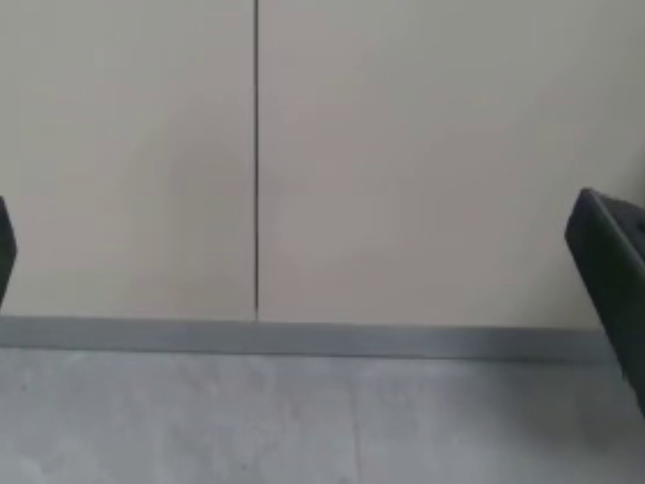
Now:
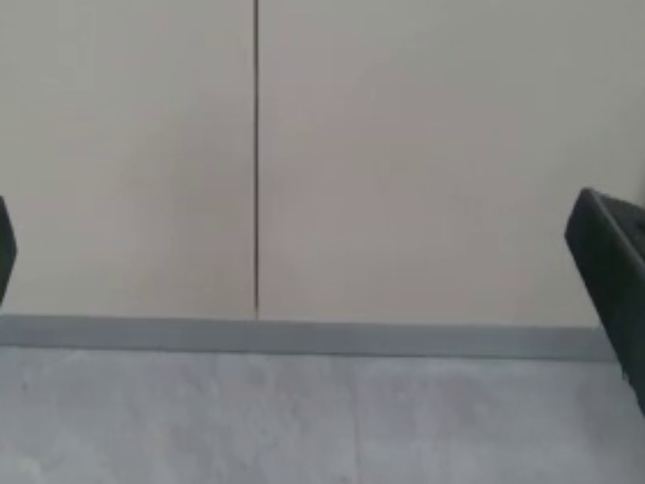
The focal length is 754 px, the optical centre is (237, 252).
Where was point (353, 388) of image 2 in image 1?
[353, 389]
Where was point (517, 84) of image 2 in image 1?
[516, 86]
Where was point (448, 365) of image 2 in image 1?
[447, 366]
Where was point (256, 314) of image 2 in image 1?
[256, 316]
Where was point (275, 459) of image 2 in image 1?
[275, 460]
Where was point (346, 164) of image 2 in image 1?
[346, 166]
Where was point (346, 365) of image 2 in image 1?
[346, 366]
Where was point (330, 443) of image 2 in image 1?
[330, 444]
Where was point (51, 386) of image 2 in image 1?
[51, 386]
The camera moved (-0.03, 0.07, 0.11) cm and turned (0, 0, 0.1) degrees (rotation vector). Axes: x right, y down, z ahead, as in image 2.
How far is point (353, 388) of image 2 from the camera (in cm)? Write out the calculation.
Match in image 1: (353, 389)
Lens distortion: small
Corrected for the turn = (353, 389) rotated by (0, 0, -0.1) degrees = (353, 389)
Shift in y = 389 − 388 = 1 px, too small to triangulate
Estimated depth ≈ 101.8 cm
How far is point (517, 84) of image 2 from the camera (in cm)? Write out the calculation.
Match in image 1: (516, 86)
Lens distortion: small
Corrected for the turn = (516, 86) rotated by (0, 0, -0.1) degrees = (516, 86)
Shift in y = 86 − 84 = 2 px, too small to triangulate
Estimated depth ≈ 72.7 cm
